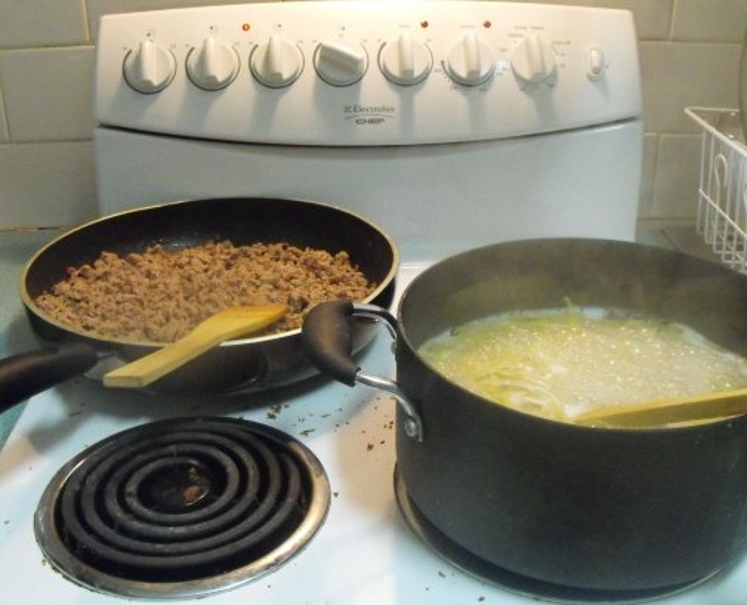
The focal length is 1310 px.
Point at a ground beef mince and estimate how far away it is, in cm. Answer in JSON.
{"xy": [198, 289], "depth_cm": 115.0}
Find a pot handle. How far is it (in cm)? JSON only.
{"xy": [339, 352], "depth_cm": 90.2}
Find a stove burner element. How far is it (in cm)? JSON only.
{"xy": [181, 506], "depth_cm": 95.6}
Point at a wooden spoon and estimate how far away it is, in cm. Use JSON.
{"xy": [195, 343], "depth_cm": 100.9}
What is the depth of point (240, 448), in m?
0.999
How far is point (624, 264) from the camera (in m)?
1.056
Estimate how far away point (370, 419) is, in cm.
105.5
